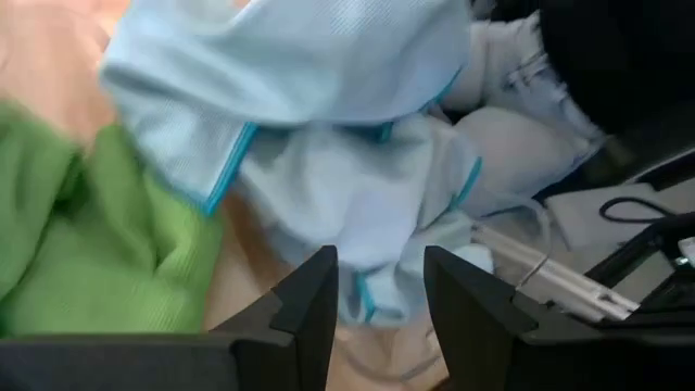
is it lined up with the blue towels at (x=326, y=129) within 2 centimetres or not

No

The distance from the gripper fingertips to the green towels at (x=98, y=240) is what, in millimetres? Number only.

141

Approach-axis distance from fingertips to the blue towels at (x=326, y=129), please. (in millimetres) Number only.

104

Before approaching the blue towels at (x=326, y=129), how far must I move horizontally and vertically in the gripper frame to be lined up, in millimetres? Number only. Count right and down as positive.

-24, -24

